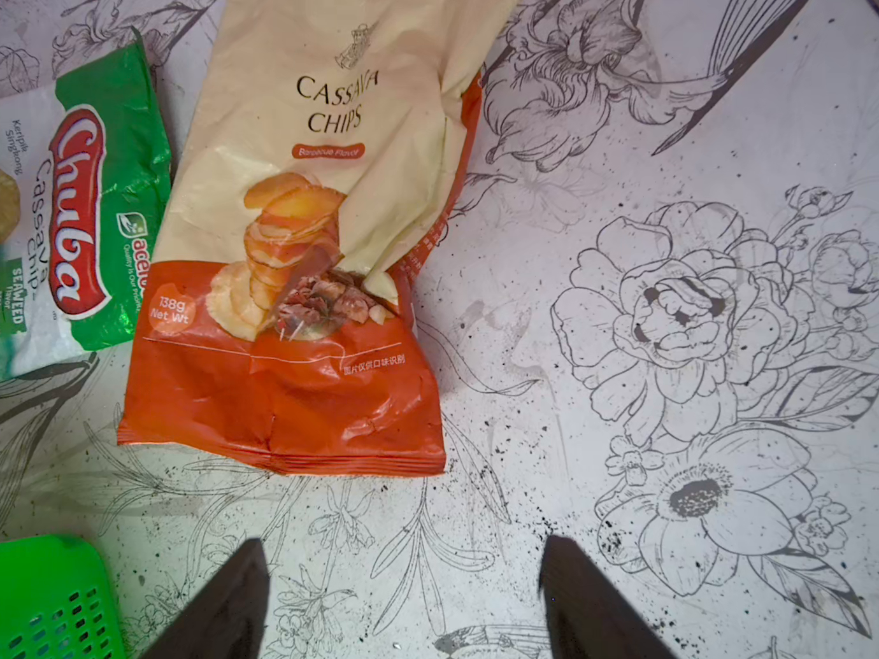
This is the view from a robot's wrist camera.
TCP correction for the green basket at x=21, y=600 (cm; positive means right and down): (-21.0, 14.2)
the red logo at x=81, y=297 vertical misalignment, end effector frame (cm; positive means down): 2.2
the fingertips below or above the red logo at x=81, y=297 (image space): below
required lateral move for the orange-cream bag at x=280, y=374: left
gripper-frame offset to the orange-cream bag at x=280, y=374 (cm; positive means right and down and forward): (-6.9, 3.7, 12.8)
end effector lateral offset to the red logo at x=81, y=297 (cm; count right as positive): -21.0
